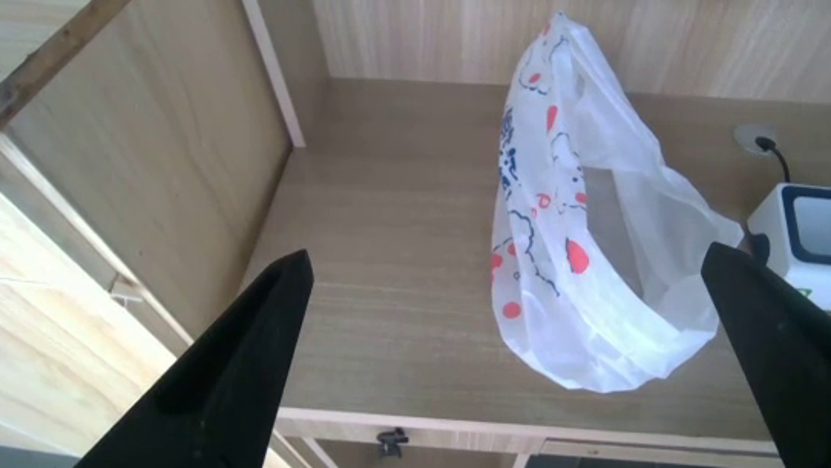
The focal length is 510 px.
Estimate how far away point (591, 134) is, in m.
0.55
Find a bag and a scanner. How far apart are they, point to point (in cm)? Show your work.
Bag: at (581, 229), depth: about 37.8 cm
Scanner: at (828, 237), depth: about 47.5 cm
Offset in the image plane: about 25.7 cm
Depth offset = 47.5 - 37.8 = 9.7 cm
Straight-line distance = sqrt(offset in the image plane^2 + depth offset^2) = sqrt(25.7^2 + 9.7^2) = 27.5 cm
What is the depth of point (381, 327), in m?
0.48
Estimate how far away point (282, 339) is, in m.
0.11
